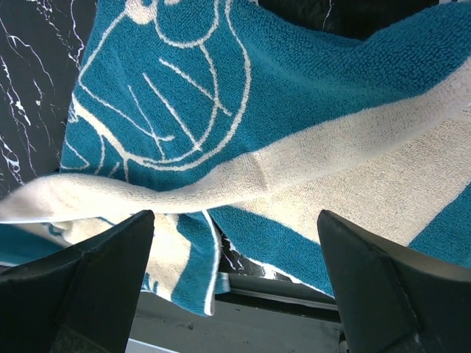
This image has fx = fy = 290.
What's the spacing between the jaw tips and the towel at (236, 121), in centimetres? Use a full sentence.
The gap from the gripper tips to the towel at (236, 121) is around 7.8cm.
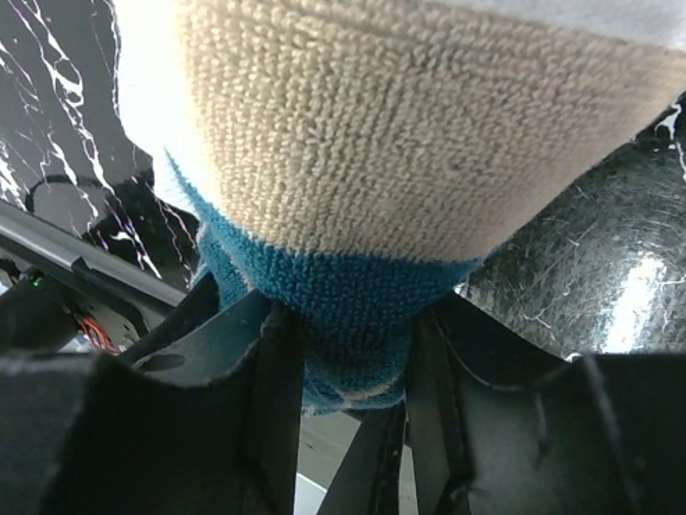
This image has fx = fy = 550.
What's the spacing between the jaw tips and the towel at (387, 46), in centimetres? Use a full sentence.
The gap from the gripper tips to the towel at (387, 46) is around 9.4cm.
